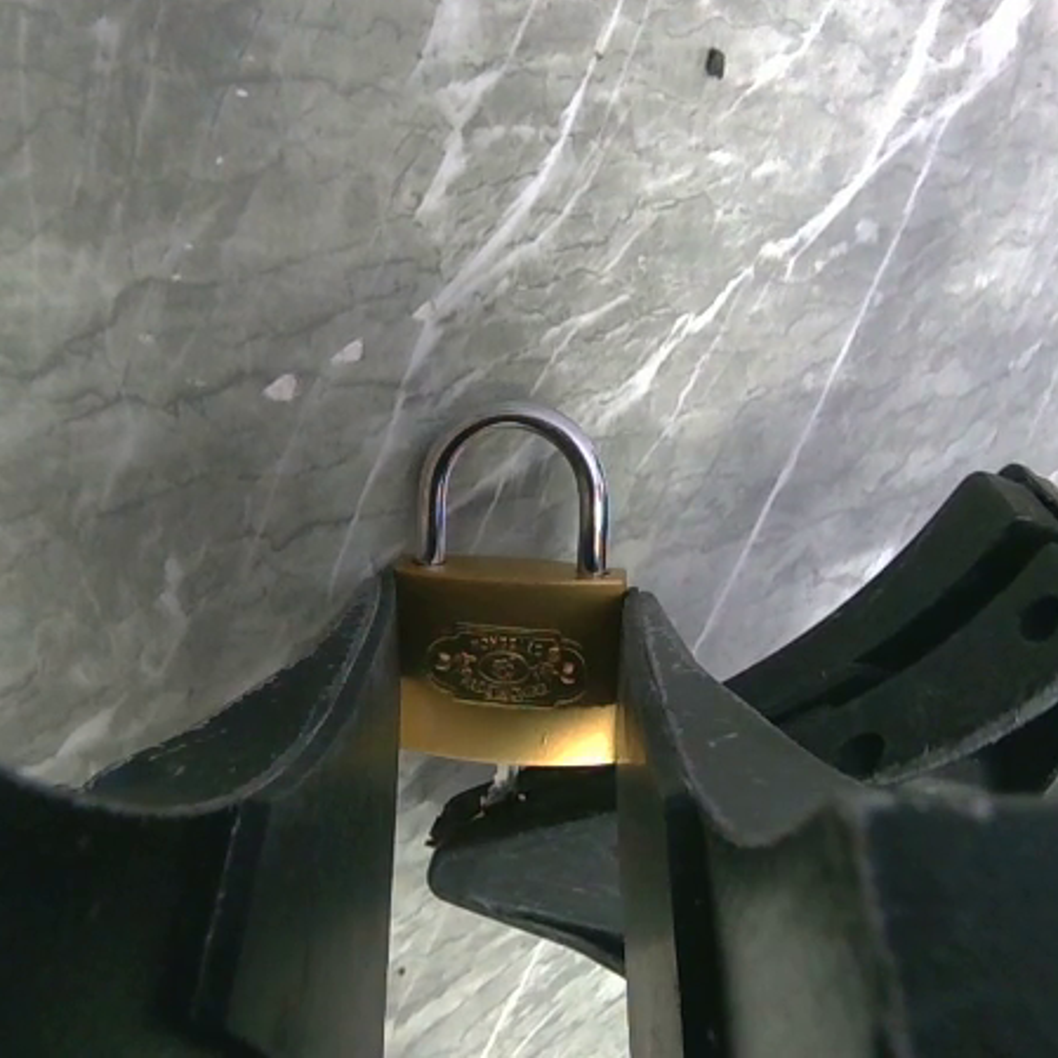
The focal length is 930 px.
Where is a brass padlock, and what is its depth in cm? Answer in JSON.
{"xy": [507, 639], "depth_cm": 11.6}
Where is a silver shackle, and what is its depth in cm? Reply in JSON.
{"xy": [524, 415], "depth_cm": 14.7}
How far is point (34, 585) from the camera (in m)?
0.12
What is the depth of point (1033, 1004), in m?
0.03
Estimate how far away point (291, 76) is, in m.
0.11
